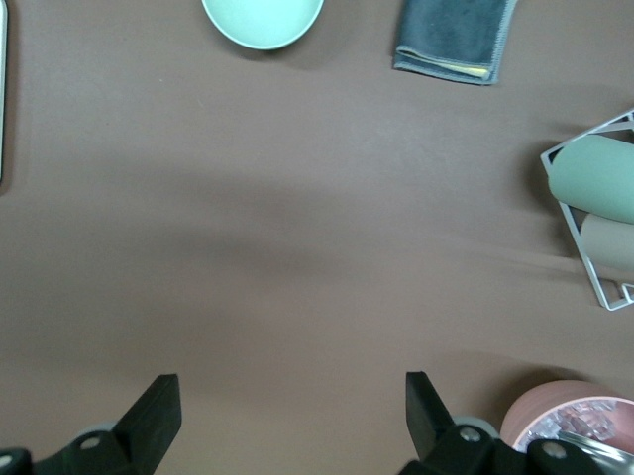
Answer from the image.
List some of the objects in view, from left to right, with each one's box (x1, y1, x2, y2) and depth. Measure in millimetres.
- mint green bowl: [202, 0, 324, 49]; 447 mm
- blue cloth: [393, 0, 517, 85]; 441 mm
- pink bowl: [500, 380, 634, 452]; 463 mm
- green cup: [549, 135, 634, 224]; 374 mm

